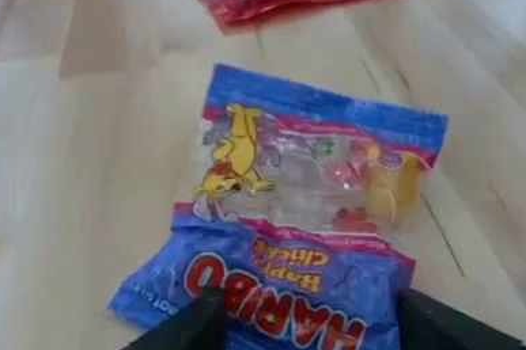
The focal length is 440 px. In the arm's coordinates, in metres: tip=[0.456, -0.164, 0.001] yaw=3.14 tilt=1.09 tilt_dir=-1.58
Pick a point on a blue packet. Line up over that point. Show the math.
Blue packet: at (282, 227)
Spot straight below the gripper: (312, 308)
Gap right in the picture: about -0.008 m
Gap up in the picture: about 0.019 m
Picture right, in the arm's axes = (cos(yaw), sin(yaw)) = (cos(3.14), sin(3.14)) = (-1.000, 0.002)
Picture up, in the arm's axes = (-sin(yaw), cos(yaw)) = (-0.002, -1.000)
Move = gap right * picture right + gap up * picture up = -0.008 * (-1.000, 0.002) + 0.019 * (-0.002, -1.000) = (0.008, -0.019) m
Target = tip + move = (0.456, -0.164) + (0.008, -0.019) = (0.464, -0.183) m
Length of the move = sqrt(0.008^2 + (-0.019)^2) = 0.021 m
Lined up already (within 0.02 m)? 0.021 >= 0.02, so no
